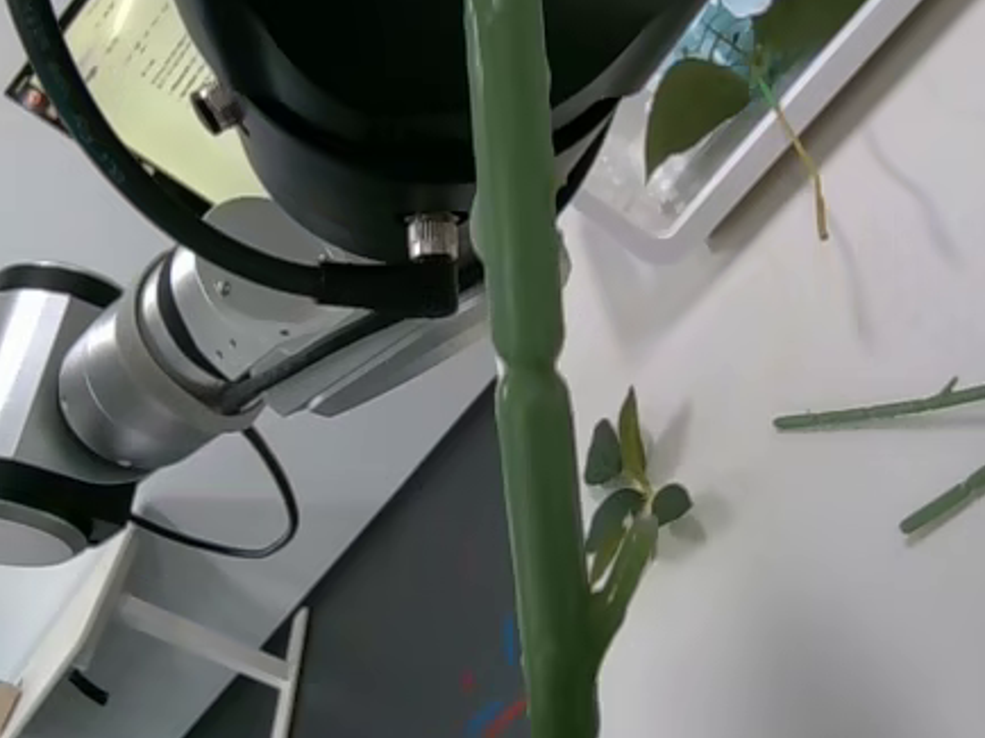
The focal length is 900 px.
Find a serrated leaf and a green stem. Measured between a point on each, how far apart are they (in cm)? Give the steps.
Serrated leaf: at (688, 101), depth ~ 63.0 cm
Green stem: at (949, 393), depth ~ 38.1 cm
Difference across the image ~ 20.8 cm
Depth difference = 63.0 - 38.1 = 24.9 cm
Distance = sqrt(difference across the image**2 + depth difference**2) = sqrt(20.8**2 + 24.9**2) = 32.4 cm
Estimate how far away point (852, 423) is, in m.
0.422
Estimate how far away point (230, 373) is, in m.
0.341
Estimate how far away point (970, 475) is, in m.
0.353
